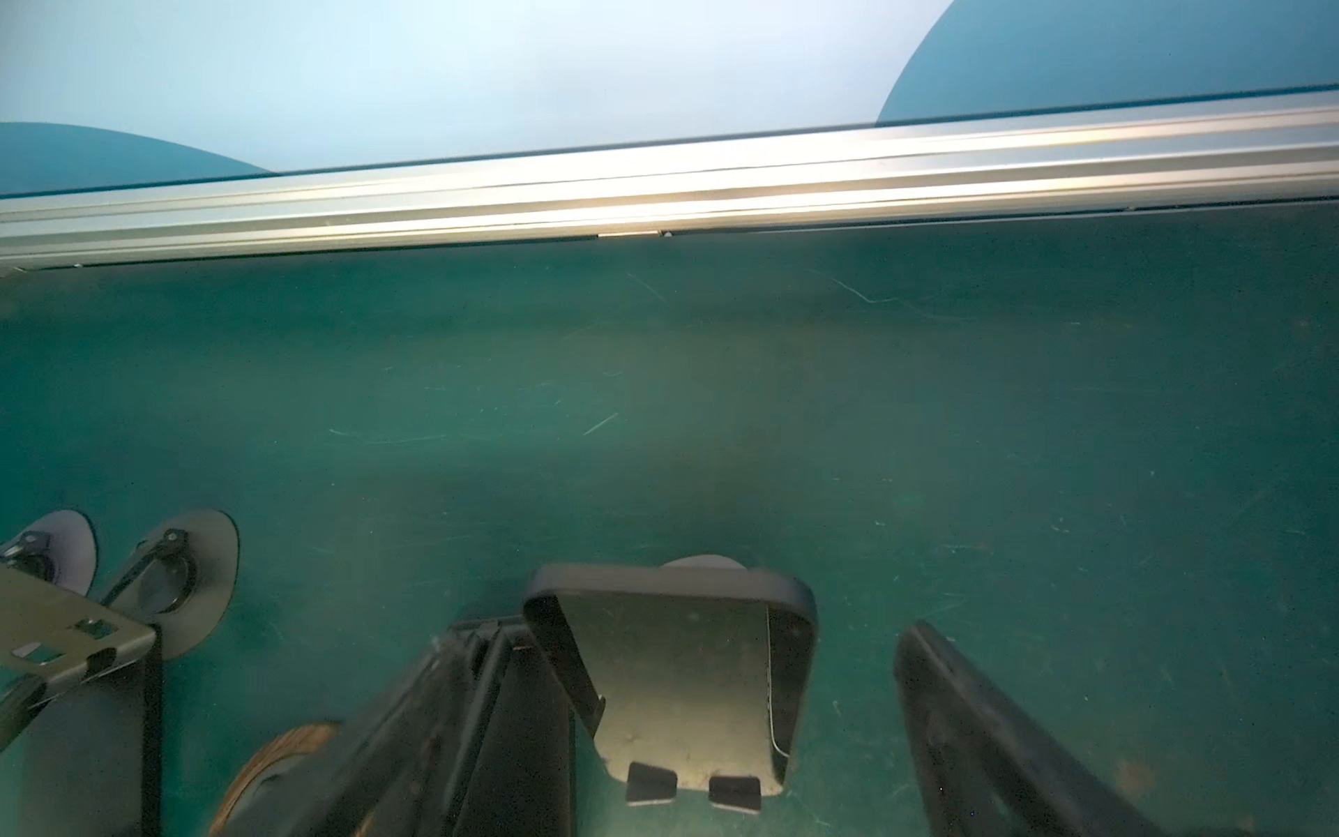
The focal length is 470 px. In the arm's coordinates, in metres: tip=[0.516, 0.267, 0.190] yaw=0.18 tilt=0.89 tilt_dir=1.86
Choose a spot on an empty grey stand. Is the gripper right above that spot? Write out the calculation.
Empty grey stand: at (689, 688)
Spot straight below the gripper: (679, 646)
Offset right in the image ≈ 0.000 m
Offset up in the image ≈ -0.012 m
Image right, in the arm's axes = (cos(yaw), sin(yaw)) = (cos(0.18), sin(0.18)) = (0.984, 0.179)
Image up, in the arm's axes = (-sin(yaw), cos(yaw)) = (-0.179, 0.984)
Move = offset right * image right + offset up * image up = 0.000 * (0.984, 0.179) + (-0.012) * (-0.179, 0.984) = (0.002, -0.012) m
New position = tip + move = (0.516, 0.267) + (0.002, -0.012) = (0.518, 0.255) m
Length of the move = sqrt(0.002^2 + (-0.012)^2) = 0.012 m
Lined up (within 0.02 m)? 0.012 < 0.02, so yes
